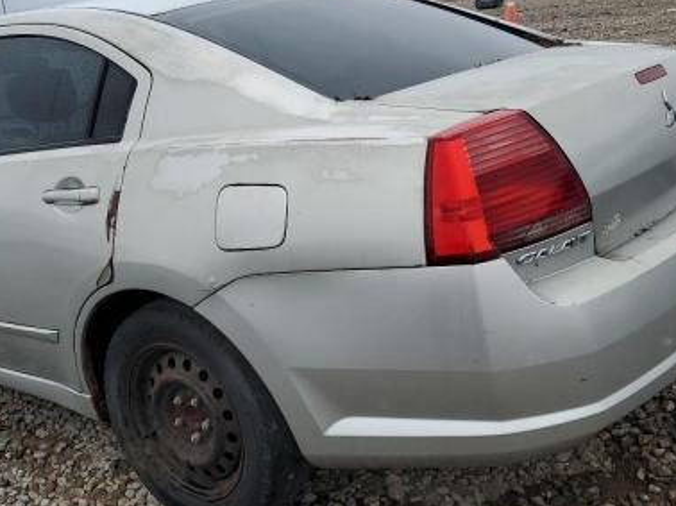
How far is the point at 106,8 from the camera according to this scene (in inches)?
106

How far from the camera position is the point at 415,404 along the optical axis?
199 cm

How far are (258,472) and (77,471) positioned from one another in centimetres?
98

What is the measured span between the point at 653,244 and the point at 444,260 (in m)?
0.62

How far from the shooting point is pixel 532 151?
1.96m

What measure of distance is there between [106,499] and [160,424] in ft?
1.43

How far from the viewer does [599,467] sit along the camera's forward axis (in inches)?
104

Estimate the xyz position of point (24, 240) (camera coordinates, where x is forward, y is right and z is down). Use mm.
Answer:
(2545, -955, -38)

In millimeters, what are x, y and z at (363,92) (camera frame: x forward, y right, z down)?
(2299, 68, -430)

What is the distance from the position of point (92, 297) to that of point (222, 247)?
56cm

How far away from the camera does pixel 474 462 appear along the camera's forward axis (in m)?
2.00

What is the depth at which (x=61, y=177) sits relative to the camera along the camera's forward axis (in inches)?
96.8

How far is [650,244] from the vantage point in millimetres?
2157

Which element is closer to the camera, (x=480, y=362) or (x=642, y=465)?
(x=480, y=362)

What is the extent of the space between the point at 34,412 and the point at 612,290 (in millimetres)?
2394

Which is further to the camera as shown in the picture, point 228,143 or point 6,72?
point 6,72

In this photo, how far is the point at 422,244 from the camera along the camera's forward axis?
186cm

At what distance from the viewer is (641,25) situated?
13.9 meters

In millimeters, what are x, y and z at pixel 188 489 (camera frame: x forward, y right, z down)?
(2509, -440, 694)

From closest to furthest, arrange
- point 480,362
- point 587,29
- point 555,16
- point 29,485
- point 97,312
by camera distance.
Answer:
1. point 480,362
2. point 97,312
3. point 29,485
4. point 587,29
5. point 555,16

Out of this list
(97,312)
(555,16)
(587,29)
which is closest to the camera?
(97,312)

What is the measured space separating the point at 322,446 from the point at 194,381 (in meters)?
0.44

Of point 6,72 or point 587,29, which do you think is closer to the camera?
point 6,72
